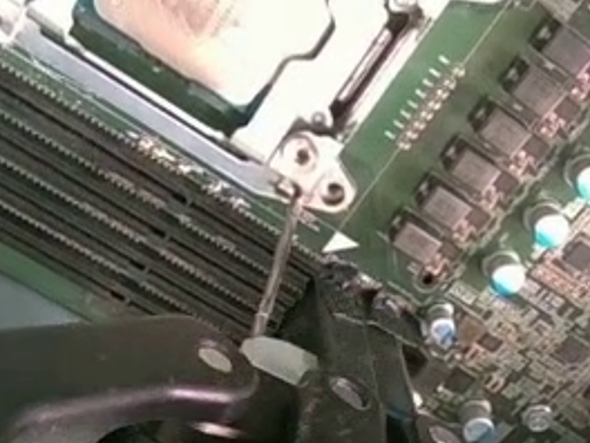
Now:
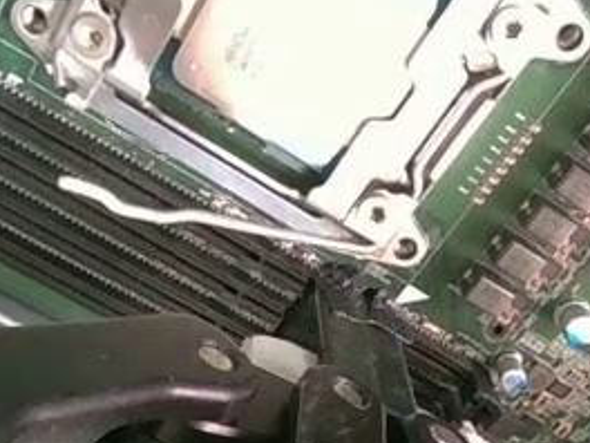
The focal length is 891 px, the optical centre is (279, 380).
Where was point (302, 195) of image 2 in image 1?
[227, 136]
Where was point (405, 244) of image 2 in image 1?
[332, 190]
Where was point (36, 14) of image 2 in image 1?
out of view
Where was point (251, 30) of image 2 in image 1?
out of view
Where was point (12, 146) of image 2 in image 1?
out of view
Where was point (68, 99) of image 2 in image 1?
out of view
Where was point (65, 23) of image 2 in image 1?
out of view
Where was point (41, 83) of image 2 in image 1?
out of view
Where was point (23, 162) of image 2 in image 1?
out of view
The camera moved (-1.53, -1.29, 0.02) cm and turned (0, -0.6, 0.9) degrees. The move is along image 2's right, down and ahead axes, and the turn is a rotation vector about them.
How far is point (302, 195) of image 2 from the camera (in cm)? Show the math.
In image 1: (227, 136)
Lens distortion: small
Corrected for the turn = (227, 136) rotated by (0, 0.6, -0.9) degrees = (233, 137)
Disparity in x = 233 - 302 = -69 px
Pixels from centre = 233 - 279 = -46 px
Depth = (focal length · move right - pixels from centre · move ahead) / disparity = (891 · (-1.53) - (-46) · 0.02) / (-69) = (-1363.23 - (-0.92)) / (-69) = -1362.31 / (-69) = 19.7 cm
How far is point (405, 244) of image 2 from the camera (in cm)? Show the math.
In image 1: (332, 190)
Lens distortion: small
Corrected for the turn = (332, 190) rotated by (0, 0.6, -0.9) degrees = (338, 189)
Disparity in x = 338 - 405 = -67 px
Pixels from centre = 338 - 279 = 59 px
Depth = (focal length · move right - pixels from centre · move ahead) / disparity = (891 · (-1.53) - 59 · 0.02) / (-67) = (-1363.23 - 1.18) / (-67) = -1364.41 / (-67) = 20.4 cm
